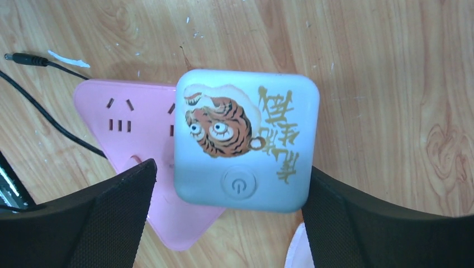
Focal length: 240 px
> What lateral offset separates the white tiger-print plug @ column 246, row 139 from the gripper's fingertips?
Right by 0.010 meters.
